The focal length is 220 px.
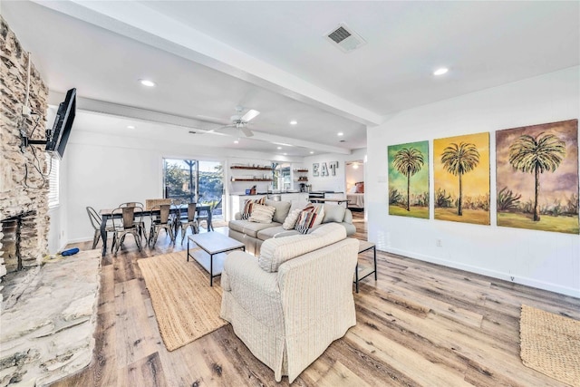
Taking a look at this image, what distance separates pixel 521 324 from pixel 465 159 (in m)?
2.11

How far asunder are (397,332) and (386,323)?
135 mm

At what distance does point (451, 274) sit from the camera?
3184 mm

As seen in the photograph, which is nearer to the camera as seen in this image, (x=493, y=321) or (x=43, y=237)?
(x=493, y=321)

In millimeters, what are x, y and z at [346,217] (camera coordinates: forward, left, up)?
(3748, -953, -412)

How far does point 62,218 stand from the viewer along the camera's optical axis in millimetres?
4562

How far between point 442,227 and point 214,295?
348cm

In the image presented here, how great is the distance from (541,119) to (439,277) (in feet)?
7.62

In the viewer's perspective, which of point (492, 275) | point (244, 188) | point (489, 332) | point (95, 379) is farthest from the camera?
point (244, 188)

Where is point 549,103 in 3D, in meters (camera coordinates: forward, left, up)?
(2.65, -3.09, 1.07)

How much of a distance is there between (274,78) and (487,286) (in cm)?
363

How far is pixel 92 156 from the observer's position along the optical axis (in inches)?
207

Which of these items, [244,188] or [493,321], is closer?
[493,321]

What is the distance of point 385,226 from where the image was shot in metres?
4.17

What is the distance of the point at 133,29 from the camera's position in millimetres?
1606

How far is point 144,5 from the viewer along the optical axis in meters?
1.61

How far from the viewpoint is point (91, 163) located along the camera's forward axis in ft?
17.2

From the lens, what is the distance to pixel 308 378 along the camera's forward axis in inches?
60.6

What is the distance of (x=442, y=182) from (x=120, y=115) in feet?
16.9

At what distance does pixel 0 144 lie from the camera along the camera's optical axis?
163 cm

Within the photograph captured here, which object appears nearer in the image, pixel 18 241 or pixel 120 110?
pixel 18 241

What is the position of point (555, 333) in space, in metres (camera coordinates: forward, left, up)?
(1.94, -2.32, -1.22)

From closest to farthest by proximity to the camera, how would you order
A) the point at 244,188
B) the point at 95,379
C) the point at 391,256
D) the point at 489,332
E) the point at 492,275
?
1. the point at 95,379
2. the point at 489,332
3. the point at 492,275
4. the point at 391,256
5. the point at 244,188
